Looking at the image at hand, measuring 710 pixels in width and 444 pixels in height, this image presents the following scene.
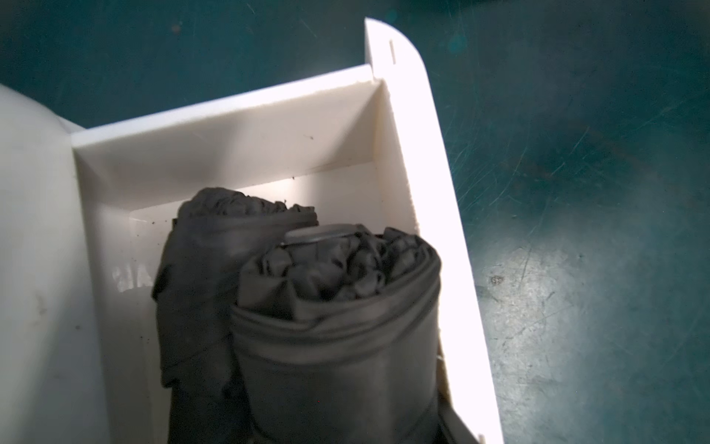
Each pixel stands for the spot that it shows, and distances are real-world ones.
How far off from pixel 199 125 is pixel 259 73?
91 mm

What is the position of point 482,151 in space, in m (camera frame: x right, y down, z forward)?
(0.082, -0.052, 0.154)

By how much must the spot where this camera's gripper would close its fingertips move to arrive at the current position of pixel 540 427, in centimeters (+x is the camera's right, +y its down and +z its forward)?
(11.2, 5.2, 5.0)

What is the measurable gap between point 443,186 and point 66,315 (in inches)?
5.25

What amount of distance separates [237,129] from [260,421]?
0.325ft

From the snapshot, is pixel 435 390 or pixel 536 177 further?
pixel 536 177

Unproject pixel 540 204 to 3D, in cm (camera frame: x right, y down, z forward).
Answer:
(11.6, -2.1, 15.1)

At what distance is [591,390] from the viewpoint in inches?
5.70

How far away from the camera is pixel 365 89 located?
0.10 metres

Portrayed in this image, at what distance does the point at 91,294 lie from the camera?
0.308ft

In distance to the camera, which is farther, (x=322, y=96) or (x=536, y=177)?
(x=536, y=177)

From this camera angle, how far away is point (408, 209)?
0.09 metres

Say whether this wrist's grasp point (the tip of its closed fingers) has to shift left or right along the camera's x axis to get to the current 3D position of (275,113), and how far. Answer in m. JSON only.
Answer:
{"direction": "left", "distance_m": 0.031}

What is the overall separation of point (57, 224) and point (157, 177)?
4.6 cm

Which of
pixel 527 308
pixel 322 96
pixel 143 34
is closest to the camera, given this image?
pixel 322 96

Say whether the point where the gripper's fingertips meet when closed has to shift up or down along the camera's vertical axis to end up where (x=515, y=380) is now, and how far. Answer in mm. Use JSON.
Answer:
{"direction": "down", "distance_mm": 26}

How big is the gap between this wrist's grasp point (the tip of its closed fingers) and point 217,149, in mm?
110

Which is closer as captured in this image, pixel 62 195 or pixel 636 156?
pixel 62 195

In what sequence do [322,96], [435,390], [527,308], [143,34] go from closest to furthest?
[435,390] → [322,96] → [527,308] → [143,34]

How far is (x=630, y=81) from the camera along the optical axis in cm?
15.2

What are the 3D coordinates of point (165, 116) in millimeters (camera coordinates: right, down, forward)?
(-70, -44, 94)

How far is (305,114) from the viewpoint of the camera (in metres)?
0.10

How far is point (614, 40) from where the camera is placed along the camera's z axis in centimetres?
15.4

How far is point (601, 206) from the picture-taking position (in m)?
0.15

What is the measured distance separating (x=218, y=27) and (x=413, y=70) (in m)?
0.16

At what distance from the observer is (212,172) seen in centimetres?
13.1

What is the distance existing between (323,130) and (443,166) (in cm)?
5.9
